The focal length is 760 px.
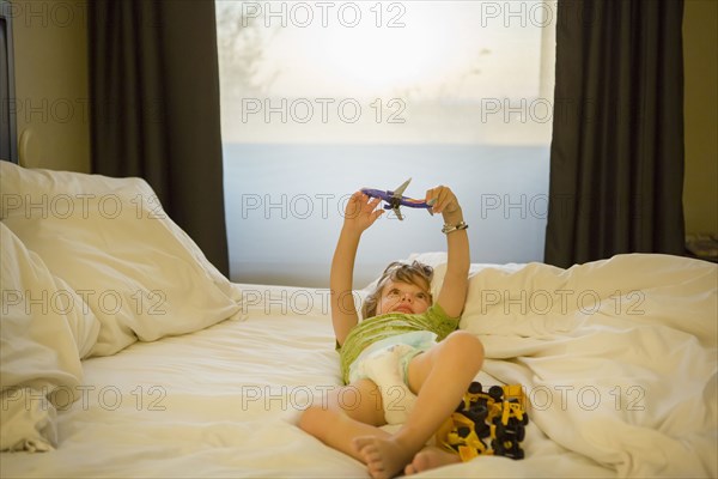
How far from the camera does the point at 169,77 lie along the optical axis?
3.36 metres

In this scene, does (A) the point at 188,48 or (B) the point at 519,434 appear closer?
(B) the point at 519,434

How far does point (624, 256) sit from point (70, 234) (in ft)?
4.84

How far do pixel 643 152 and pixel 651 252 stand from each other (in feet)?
1.38

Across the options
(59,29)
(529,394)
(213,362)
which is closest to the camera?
(529,394)

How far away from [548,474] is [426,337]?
58 cm

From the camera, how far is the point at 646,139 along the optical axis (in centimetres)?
320

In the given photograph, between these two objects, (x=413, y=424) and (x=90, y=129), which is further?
(x=90, y=129)

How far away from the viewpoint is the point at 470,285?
2.07 meters

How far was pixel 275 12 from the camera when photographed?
3410mm

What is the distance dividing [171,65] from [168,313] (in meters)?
1.59

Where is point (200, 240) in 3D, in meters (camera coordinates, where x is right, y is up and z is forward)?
(-0.70, 0.00, 3.40)

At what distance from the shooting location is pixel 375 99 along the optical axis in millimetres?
3410

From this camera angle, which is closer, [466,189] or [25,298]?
[25,298]

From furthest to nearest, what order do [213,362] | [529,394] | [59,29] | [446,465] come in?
[59,29], [213,362], [529,394], [446,465]

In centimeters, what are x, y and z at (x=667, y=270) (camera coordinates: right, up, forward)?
(78, -8, 193)

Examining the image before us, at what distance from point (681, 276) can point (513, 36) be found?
175cm

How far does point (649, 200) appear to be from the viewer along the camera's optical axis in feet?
10.6

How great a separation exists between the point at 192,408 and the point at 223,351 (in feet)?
1.41

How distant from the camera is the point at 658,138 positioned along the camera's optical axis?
3.24 meters

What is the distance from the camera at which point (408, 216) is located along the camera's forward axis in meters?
3.46

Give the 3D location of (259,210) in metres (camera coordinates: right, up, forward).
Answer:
(-0.46, 0.13, 3.52)

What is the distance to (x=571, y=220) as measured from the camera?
3275 millimetres
